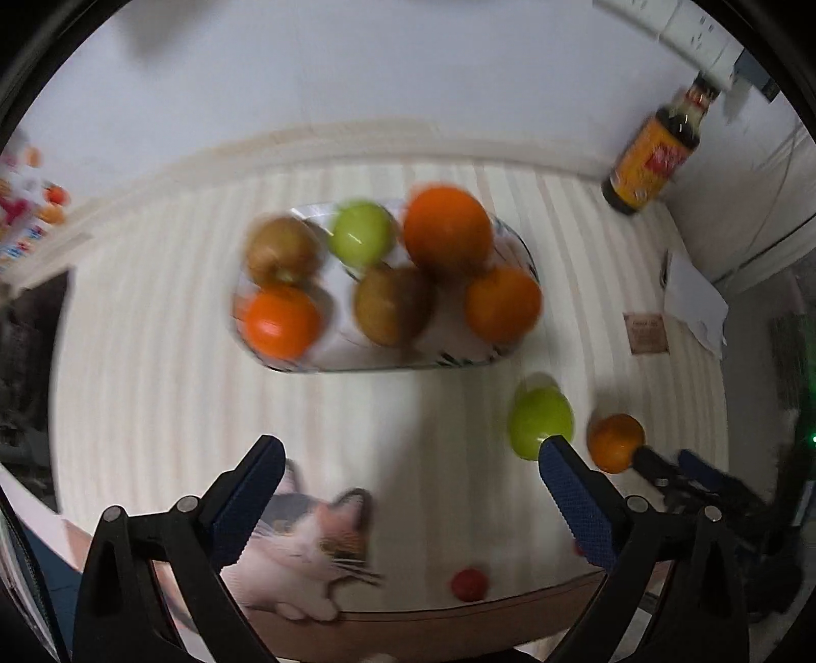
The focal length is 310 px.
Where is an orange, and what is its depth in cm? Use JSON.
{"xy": [503, 300], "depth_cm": 21.7}
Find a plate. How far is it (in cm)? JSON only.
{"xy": [449, 343], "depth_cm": 25.7}
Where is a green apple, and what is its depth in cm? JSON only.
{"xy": [542, 413], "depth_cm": 21.4}
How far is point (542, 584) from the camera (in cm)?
21.5
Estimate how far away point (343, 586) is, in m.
0.210
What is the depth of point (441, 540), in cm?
22.6
